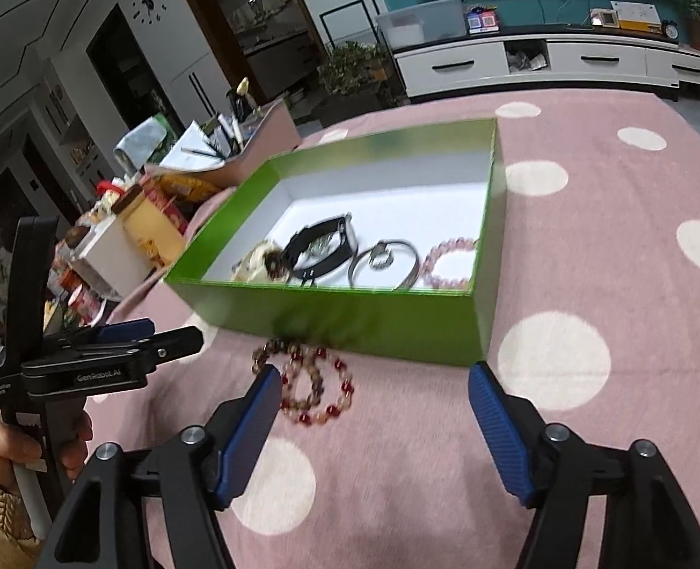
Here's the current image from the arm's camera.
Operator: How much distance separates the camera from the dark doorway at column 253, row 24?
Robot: Approx. 304.1 centimetres.
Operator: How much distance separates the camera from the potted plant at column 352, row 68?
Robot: Approx. 168.6 centimetres.
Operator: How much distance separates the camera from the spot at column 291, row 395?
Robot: Approx. 22.5 centimetres.
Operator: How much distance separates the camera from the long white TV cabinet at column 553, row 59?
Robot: Approx. 116.4 centimetres.
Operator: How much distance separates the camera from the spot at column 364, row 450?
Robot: Approx. 18.0 centimetres.
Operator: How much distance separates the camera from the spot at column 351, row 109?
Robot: Approx. 166.2 centimetres.
